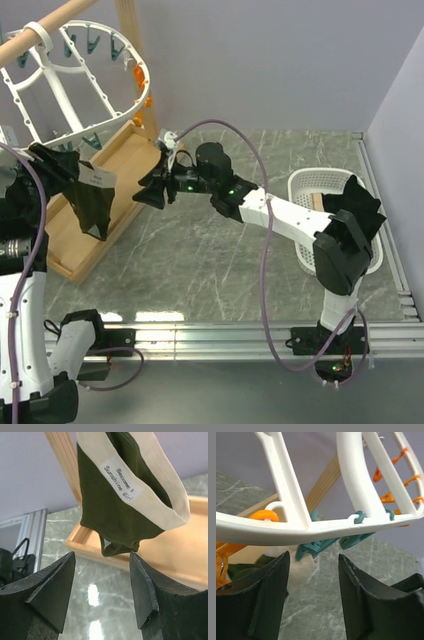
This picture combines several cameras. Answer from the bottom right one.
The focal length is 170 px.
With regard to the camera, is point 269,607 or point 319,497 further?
point 319,497

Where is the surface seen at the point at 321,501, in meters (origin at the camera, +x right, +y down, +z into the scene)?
(0.009, -0.143, 0.718)

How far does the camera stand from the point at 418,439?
0.494m

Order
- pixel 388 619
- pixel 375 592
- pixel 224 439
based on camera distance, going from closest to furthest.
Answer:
pixel 388 619
pixel 375 592
pixel 224 439

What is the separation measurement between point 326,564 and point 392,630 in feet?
1.963

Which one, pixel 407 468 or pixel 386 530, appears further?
pixel 386 530

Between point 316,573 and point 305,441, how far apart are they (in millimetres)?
432

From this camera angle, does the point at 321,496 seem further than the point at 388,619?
Yes

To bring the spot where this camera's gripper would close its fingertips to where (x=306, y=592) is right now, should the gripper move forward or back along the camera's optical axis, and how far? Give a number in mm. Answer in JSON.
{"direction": "forward", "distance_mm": 395}

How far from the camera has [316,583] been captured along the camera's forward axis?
1.899ft

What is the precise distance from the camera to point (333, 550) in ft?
2.272

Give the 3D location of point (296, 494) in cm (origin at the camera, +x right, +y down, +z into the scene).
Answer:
(-2.0, -3.5, 14.4)

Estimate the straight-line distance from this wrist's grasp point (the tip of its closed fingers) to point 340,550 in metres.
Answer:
0.573

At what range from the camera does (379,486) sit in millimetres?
632

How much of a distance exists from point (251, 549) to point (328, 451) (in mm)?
389

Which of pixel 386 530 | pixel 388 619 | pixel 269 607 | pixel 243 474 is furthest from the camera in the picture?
pixel 386 530

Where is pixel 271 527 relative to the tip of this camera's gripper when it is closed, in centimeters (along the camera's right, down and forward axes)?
(-2.8, -2.5, -3.5)

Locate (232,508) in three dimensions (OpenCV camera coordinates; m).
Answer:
(-0.289, -0.089, 0.558)

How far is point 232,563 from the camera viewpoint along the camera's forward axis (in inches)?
18.38

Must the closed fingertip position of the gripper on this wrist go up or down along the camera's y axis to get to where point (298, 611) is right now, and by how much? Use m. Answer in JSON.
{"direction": "down", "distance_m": 0.204}

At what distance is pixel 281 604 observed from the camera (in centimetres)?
12.0

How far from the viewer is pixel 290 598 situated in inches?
20.01

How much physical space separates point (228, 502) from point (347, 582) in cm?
57.8

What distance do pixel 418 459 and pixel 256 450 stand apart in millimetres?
528

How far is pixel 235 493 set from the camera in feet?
1.949

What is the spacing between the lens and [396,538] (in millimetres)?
883

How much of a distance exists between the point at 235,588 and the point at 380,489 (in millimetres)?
659
